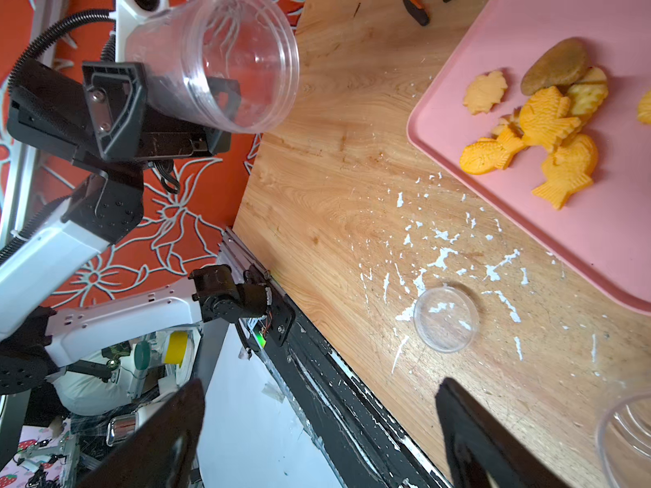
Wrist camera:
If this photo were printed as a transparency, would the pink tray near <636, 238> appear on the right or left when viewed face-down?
Left.
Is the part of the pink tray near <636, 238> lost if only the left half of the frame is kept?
Yes.
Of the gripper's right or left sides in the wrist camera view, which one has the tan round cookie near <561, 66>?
Right.
